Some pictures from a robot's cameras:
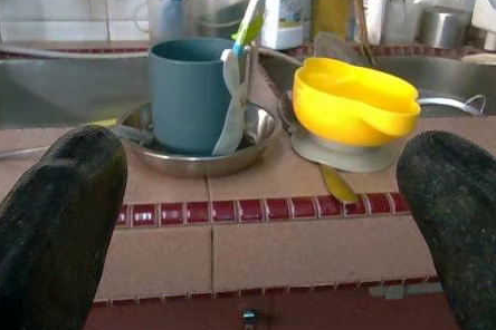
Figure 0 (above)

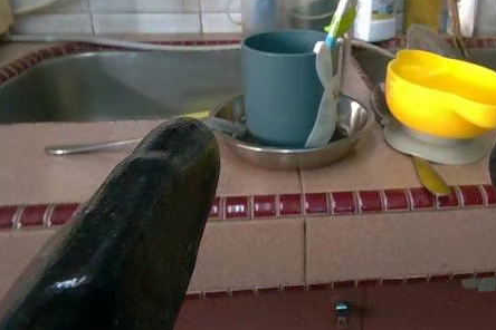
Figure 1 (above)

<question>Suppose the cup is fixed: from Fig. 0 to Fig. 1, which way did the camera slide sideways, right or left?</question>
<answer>Left</answer>
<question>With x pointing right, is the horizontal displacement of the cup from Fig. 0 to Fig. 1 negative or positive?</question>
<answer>Positive</answer>
